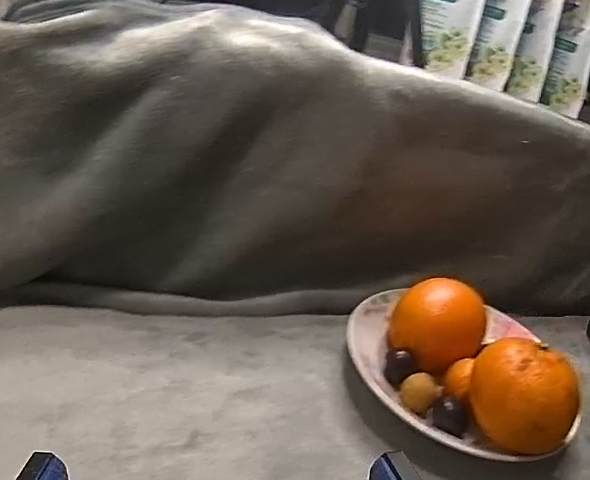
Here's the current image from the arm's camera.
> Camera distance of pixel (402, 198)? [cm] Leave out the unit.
39.6
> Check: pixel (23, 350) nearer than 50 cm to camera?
yep
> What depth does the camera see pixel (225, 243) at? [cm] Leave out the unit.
38.0
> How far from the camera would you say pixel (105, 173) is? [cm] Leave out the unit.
31.4
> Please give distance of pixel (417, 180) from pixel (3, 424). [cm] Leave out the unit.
32.7
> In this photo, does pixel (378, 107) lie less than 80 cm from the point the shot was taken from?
yep
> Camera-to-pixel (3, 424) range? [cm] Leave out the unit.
24.1
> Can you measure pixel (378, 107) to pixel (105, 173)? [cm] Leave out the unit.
18.8
